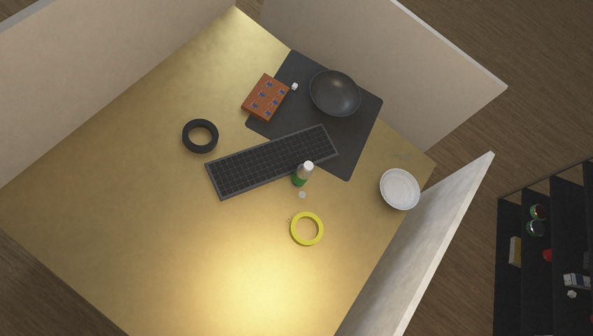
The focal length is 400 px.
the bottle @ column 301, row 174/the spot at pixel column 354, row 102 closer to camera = the bottle @ column 301, row 174
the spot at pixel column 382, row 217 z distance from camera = 1.35 m
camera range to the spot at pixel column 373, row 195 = 1.37 m
